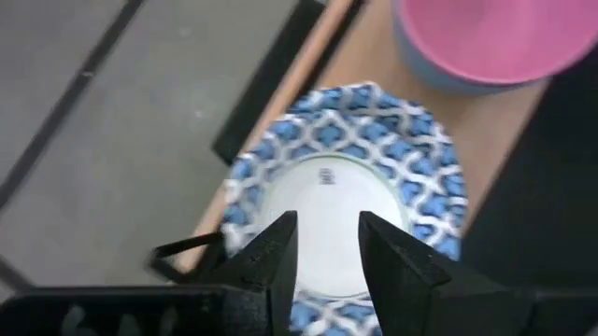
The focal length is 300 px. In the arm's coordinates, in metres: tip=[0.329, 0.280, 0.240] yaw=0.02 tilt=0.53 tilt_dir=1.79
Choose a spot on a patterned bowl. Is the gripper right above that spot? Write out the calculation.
Patterned bowl: pixel (346, 187)
Where the gripper would land: (335, 222)
Gap right in the picture ≈ 0.012 m
Gap up in the picture ≈ 0.035 m
Picture right, in the arm's axes = (cos(yaw), sin(yaw)) = (cos(0.02), sin(0.02)) = (1.000, 0.020)
Picture up, in the arm's axes = (-sin(yaw), cos(yaw)) = (-0.020, 1.000)
Move = gap right × picture right + gap up × picture up = 0.012 × (1.000, 0.020) + 0.035 × (-0.020, 1.000) = (0.011, 0.035) m
Target = tip + move = (0.329, 0.280) + (0.011, 0.035) = (0.340, 0.315) m
Distance to move = √(0.011² + 0.035²) = 0.037 m
Lined up (within 0.02 m)? 0.037 ≥ 0.02, so no
